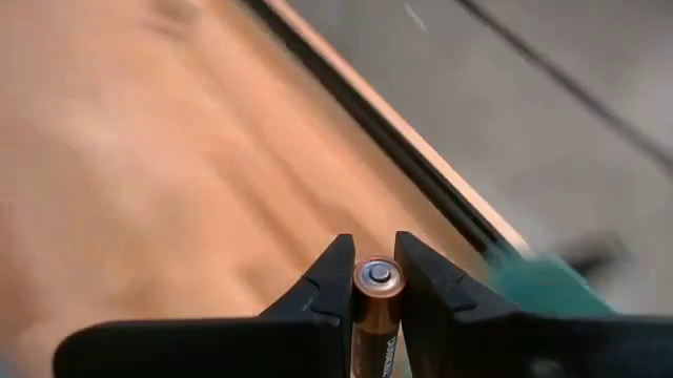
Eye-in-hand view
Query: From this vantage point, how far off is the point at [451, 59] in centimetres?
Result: 160.0 centimetres
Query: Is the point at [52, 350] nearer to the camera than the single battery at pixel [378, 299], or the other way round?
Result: the single battery at pixel [378, 299]
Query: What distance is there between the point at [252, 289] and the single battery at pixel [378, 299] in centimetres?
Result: 23.6 centimetres
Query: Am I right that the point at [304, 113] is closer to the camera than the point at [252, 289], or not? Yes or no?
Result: no
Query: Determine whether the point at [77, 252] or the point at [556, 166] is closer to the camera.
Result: the point at [77, 252]
